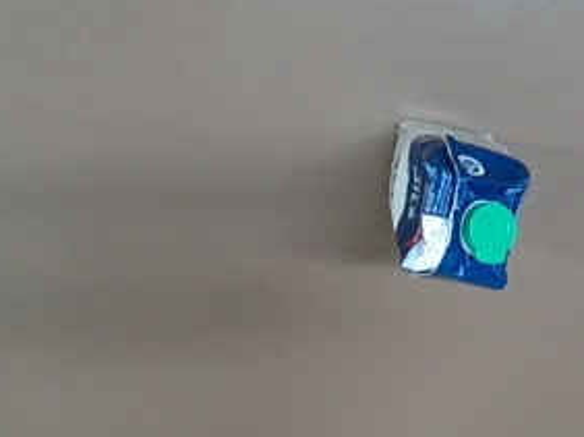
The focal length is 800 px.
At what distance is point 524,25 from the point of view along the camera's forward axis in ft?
2.030

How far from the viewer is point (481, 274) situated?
461mm

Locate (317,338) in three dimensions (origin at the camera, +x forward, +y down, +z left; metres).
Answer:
(0.684, 0.101, -0.023)

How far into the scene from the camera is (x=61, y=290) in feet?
2.264

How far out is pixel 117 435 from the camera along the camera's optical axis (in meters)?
0.713

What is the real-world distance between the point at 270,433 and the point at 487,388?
19.2cm

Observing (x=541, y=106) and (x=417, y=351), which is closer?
(x=541, y=106)

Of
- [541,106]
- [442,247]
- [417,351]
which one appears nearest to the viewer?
[442,247]

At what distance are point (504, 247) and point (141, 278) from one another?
338mm

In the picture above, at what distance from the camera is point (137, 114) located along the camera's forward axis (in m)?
0.656

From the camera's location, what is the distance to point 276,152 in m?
0.655

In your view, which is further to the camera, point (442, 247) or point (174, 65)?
point (174, 65)

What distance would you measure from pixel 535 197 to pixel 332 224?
0.170 m

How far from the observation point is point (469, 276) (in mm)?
462

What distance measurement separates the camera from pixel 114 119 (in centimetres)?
65.8

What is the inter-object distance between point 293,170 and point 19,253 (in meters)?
0.233

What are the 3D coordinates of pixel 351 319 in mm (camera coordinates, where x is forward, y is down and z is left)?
(678, 85, -51)

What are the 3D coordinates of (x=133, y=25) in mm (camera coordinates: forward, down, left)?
(643, -151, 122)

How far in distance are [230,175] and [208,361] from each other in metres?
0.160

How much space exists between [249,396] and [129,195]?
0.197 meters

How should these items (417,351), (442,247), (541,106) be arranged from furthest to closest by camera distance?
(417,351) → (541,106) → (442,247)

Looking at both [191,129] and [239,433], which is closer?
[191,129]

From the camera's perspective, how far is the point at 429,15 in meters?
0.623
